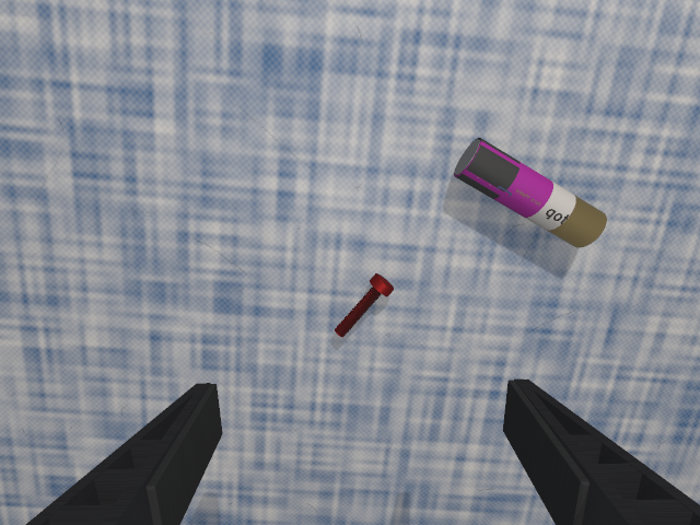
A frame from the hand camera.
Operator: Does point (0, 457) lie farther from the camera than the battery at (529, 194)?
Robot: Yep.
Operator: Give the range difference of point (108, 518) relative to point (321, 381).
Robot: -12.7 cm.
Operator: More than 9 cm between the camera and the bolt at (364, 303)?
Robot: Yep.
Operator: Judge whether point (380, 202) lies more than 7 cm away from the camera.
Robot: Yep.
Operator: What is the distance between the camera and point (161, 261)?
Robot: 17.7 cm.
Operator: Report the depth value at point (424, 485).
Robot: 21.1 cm.
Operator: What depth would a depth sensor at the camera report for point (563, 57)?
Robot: 15.9 cm.
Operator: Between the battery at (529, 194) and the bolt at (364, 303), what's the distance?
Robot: 8.4 cm.
